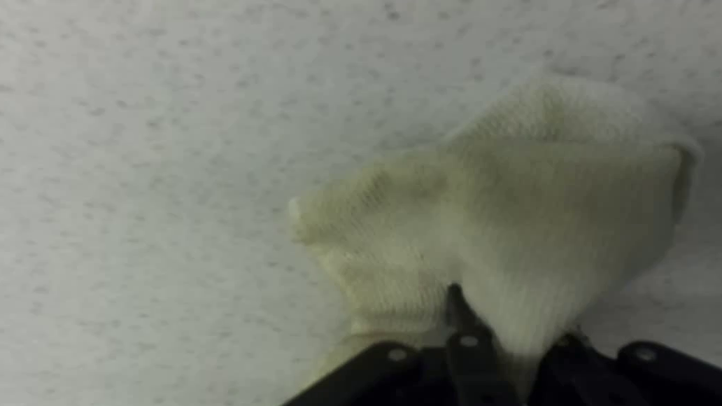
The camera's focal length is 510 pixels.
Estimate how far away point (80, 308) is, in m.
0.18
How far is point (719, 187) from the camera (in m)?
0.18
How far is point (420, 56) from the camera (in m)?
0.15
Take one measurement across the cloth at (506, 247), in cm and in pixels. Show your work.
Physical size: about 12.1 cm
Opposite edges: (352, 325), (700, 150)
Size in pixels = sqrt((700 - 352)^2 + (325 - 150)^2) = 390 px
